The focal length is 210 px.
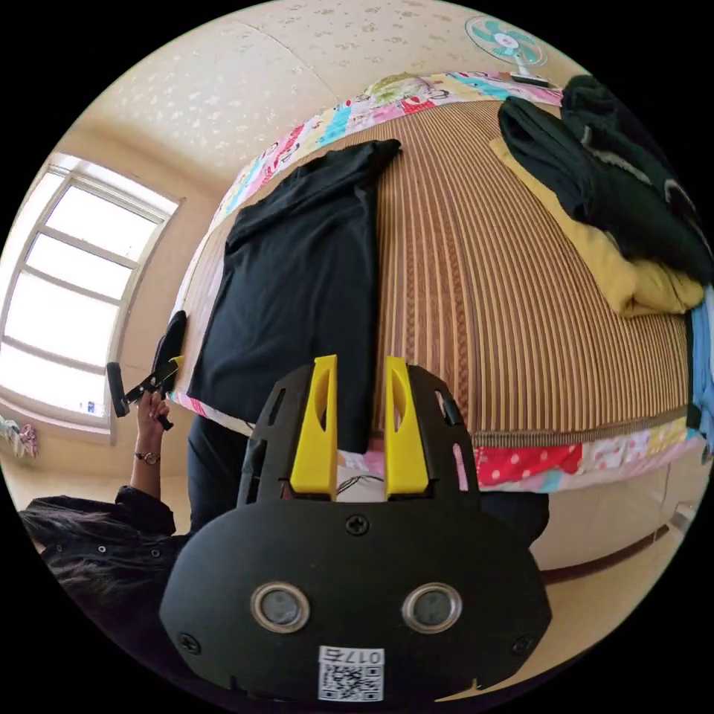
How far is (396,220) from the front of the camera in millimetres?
211

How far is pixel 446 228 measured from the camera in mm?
178

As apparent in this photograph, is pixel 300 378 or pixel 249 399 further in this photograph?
pixel 249 399

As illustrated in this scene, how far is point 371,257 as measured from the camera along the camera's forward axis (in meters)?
0.206

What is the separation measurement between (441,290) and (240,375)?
27.6 cm

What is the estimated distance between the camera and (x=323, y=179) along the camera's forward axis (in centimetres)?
28.7

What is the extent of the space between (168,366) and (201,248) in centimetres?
56.9

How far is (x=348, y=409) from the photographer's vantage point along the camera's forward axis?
181 millimetres

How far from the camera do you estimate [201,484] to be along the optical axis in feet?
1.078

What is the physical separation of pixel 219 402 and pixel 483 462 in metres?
0.354

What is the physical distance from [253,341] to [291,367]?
8.8cm

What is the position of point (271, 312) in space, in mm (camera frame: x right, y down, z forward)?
(-117, -71, 267)

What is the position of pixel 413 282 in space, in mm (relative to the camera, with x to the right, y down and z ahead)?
(55, -78, 183)

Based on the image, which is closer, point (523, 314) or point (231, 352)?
point (523, 314)

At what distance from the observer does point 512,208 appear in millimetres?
146

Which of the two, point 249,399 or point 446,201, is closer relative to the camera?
point 446,201

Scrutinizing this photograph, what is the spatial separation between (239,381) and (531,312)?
1.133 ft

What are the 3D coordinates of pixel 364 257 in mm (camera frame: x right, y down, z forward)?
(9, -119, 213)

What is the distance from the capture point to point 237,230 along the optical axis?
36.9 cm

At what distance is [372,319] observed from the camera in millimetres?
193

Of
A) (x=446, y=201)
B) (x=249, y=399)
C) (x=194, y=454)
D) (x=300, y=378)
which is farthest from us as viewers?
(x=194, y=454)

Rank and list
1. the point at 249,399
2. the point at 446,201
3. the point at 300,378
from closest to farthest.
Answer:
the point at 300,378, the point at 446,201, the point at 249,399

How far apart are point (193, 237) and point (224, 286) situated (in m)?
1.181
